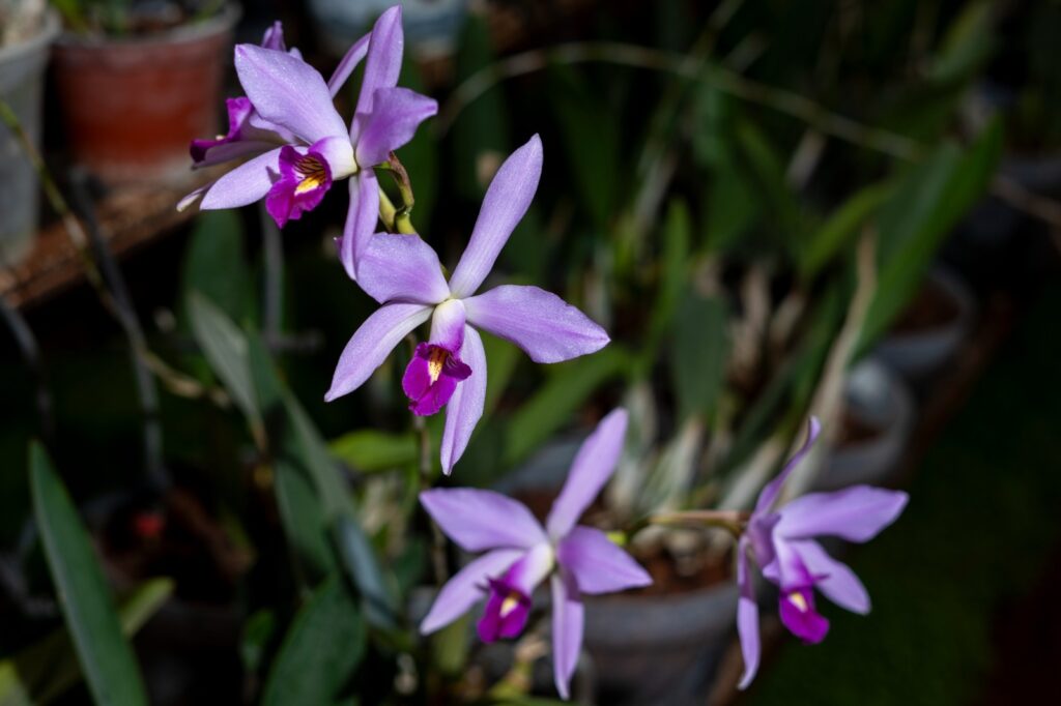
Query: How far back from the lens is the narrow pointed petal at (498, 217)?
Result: 42.4cm.
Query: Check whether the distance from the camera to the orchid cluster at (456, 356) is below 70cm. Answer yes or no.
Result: Yes.
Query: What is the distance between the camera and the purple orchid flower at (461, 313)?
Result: 43.4cm.
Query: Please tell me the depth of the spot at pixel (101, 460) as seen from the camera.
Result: 77.2cm.
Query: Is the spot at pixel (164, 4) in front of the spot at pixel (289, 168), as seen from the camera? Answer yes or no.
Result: No.
